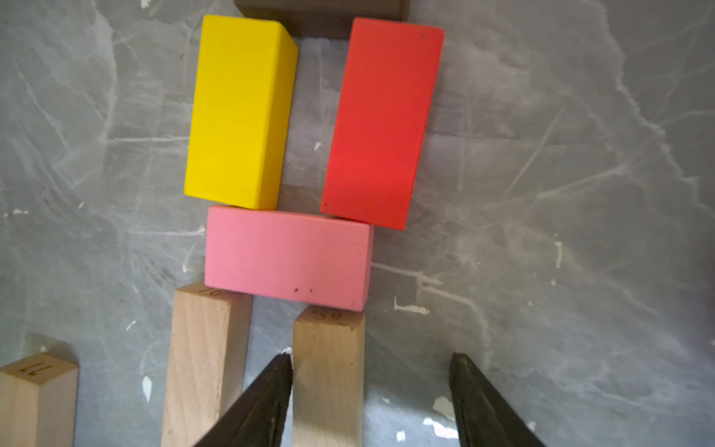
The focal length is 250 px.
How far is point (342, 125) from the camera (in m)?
0.08
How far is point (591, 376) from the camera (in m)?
0.09
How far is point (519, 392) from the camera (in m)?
0.09
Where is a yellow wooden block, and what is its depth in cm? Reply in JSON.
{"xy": [249, 50], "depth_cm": 8.3}
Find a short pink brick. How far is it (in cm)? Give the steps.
Pixel: (281, 255)
Edge pixels: (206, 244), (369, 268)
Span in the image = √((369 - 206)² + (268 - 244)²) = 165 px
Physical span ≈ 5.9 cm
Distance from the camera = focal length · physical span / span in the image = 250 · 5.9 / 165 = 8.9 cm
